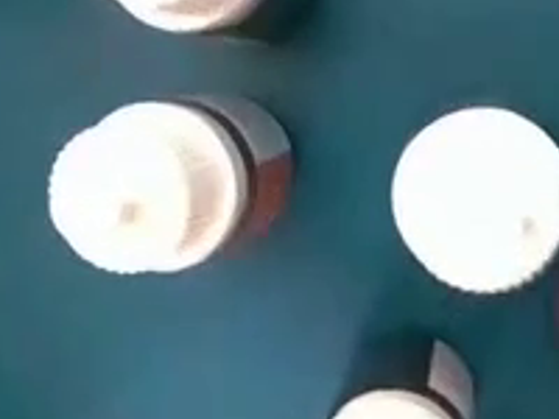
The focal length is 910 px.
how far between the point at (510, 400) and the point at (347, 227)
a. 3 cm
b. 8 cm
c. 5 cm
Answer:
a
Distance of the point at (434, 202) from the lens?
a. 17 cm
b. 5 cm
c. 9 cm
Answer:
c
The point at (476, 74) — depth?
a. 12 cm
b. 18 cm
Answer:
a
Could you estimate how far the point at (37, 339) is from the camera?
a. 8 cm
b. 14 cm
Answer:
b
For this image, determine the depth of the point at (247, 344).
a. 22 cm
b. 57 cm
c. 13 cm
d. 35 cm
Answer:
c
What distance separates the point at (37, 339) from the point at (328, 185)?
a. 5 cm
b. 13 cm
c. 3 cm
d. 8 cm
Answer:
a
